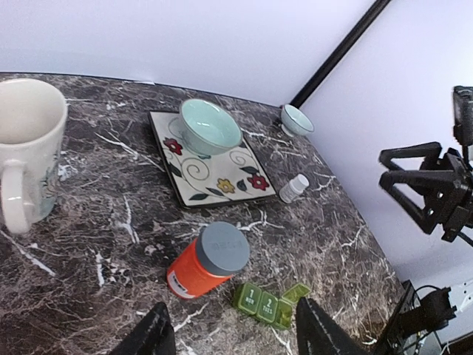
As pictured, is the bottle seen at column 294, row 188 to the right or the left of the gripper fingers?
right
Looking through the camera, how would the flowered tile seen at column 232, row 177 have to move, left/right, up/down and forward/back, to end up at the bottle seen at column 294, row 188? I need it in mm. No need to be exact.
121 right / 21 down / 26 forward
